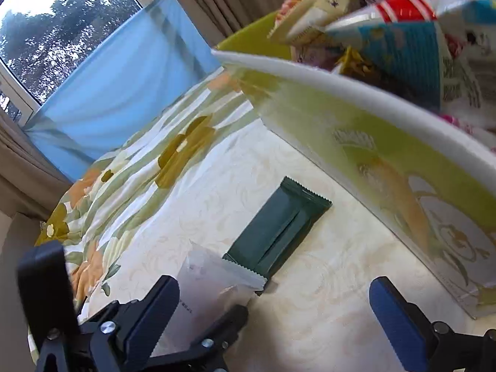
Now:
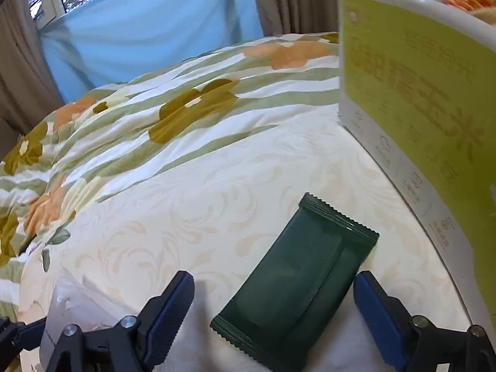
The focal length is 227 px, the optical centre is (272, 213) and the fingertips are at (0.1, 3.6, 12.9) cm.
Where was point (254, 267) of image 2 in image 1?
[241, 231]
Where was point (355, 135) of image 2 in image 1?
[277, 133]
